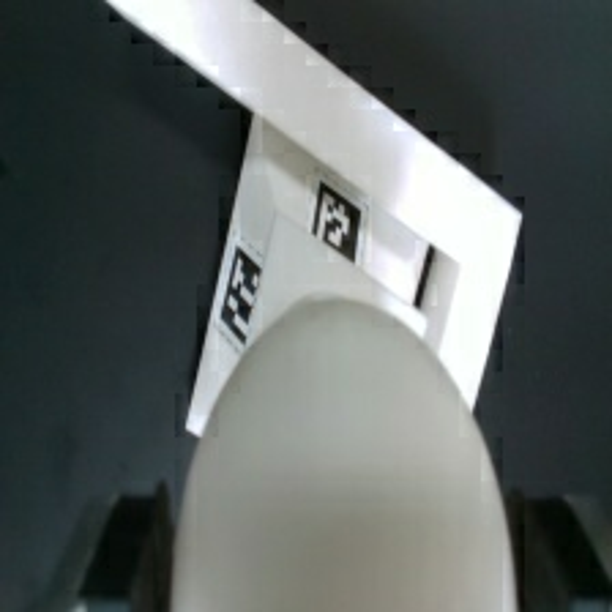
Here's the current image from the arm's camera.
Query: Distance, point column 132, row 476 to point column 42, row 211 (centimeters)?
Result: ~7.8 cm.
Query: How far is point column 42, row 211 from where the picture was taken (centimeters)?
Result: ~18.9 cm.
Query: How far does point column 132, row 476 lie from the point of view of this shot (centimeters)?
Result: ~20.5 cm.
